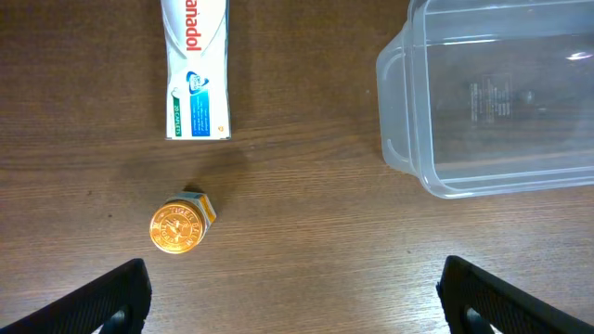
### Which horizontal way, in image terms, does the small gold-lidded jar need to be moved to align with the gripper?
right

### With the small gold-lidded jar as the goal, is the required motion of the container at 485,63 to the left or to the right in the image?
left

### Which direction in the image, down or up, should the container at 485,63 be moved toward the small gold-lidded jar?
down

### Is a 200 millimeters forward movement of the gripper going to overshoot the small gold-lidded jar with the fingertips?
yep

